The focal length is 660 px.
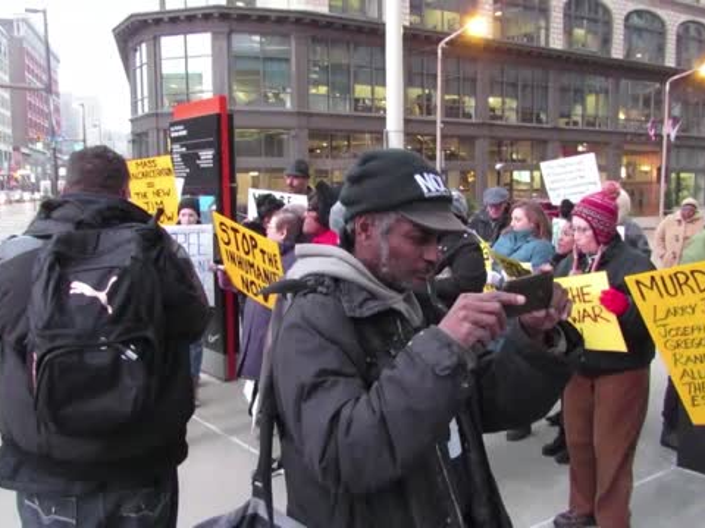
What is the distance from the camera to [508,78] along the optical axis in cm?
3758

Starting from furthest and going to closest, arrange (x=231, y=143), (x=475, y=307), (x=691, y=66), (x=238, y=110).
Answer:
(x=691, y=66)
(x=238, y=110)
(x=231, y=143)
(x=475, y=307)

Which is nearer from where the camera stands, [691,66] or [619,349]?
[619,349]

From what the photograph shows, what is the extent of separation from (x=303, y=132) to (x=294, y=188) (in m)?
23.4

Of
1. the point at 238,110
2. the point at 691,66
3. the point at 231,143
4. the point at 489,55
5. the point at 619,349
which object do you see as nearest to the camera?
the point at 619,349

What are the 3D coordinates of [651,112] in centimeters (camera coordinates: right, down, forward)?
(1972, -1004, 4410)

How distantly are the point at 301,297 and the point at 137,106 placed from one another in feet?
116

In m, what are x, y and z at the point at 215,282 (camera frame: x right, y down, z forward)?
(-1.49, 0.20, 7.15)

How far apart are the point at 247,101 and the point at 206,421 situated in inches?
1056

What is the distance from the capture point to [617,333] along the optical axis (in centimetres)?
344

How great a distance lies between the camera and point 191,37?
3107 centimetres

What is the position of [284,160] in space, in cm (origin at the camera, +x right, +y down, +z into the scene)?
(-324, -490, 3136)

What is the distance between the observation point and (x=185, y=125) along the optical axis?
7.61m

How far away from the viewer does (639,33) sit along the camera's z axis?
43.4 meters

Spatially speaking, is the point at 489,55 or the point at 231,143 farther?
the point at 489,55

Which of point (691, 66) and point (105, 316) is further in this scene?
point (691, 66)

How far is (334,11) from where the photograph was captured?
106ft

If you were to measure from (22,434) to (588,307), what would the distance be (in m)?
2.76

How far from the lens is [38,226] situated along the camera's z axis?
2480 millimetres

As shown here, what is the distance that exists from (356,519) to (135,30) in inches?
1382

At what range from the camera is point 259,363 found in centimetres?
473

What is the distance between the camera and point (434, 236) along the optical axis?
162 centimetres

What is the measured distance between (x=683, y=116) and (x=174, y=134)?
4668cm
